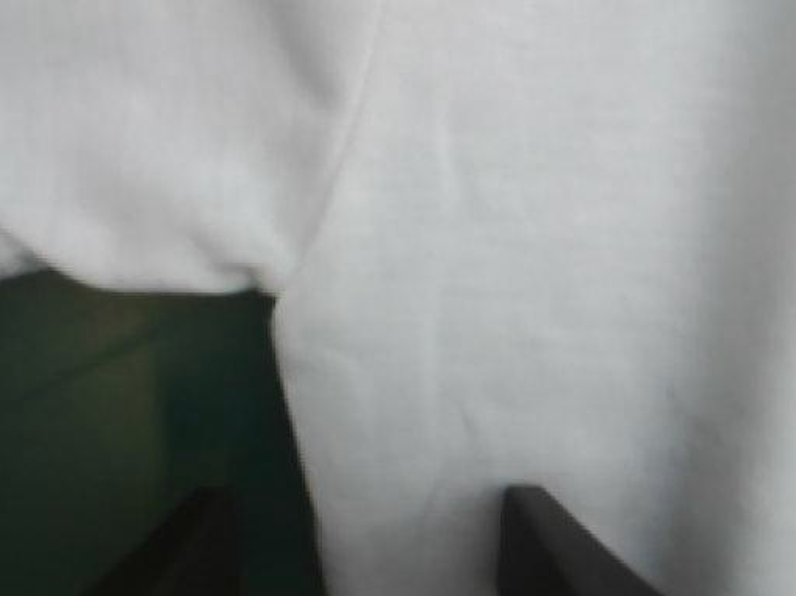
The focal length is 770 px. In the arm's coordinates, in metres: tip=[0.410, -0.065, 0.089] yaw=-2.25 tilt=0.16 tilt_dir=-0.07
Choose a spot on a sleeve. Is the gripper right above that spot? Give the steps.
Sleeve: pixel (125, 144)
Spot straight below the gripper: (379, 529)
Offset right in the image ~ -0.035 m
Offset up in the image ~ 0.061 m
Image right, in the arm's axes = (cos(yaw), sin(yaw)) = (cos(-2.25), sin(-2.25)) = (-0.628, -0.778)
Image up, in the arm's axes = (-sin(yaw), cos(yaw)) = (0.778, -0.628)
Move = offset right * image right + offset up * image up = -0.035 * (-0.628, -0.778) + 0.061 * (0.778, -0.628) = (0.069, -0.011) m
New position = tip + move = (0.410, -0.065) + (0.069, -0.011) = (0.479, -0.076) m
Distance to move = sqrt(0.069**2 + (-0.011)**2) = 0.070 m
Lined up (within 0.02 m)? 0.070 >= 0.02, so no
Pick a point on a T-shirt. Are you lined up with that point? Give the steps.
T-shirt: pixel (555, 235)
Spot straight below the gripper: (379, 529)
Offset right in the image ~ 0.026 m
Offset up in the image ~ 0.047 m
Image right, in the arm's axes = (cos(yaw), sin(yaw)) = (cos(-2.25), sin(-2.25)) = (-0.628, -0.778)
Image up, in the arm's axes = (-sin(yaw), cos(yaw)) = (0.778, -0.628)
Move = offset right * image right + offset up * image up = 0.026 * (-0.628, -0.778) + 0.047 * (0.778, -0.628) = (0.020, -0.050) m
New position = tip + move = (0.410, -0.065) + (0.020, -0.050) = (0.430, -0.115) m
Distance to move = sqrt(0.020**2 + (-0.050)**2) = 0.054 m
Lined up (within 0.02 m)? 0.054 >= 0.02, so no
